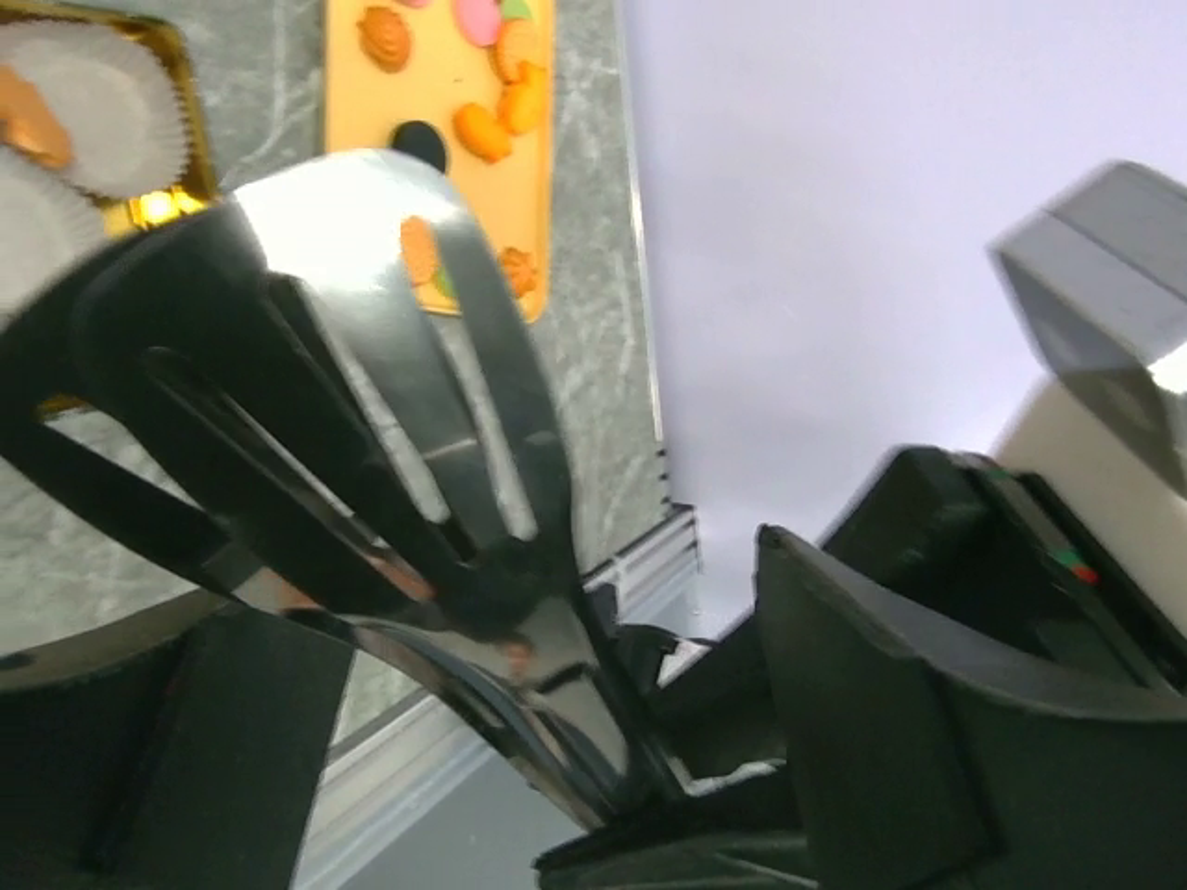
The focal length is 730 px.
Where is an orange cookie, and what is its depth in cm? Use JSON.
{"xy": [384, 36], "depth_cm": 48.3}
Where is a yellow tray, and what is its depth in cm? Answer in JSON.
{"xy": [447, 75], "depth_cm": 54.5}
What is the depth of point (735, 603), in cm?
90.5
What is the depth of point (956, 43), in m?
0.612
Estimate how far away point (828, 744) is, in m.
0.105
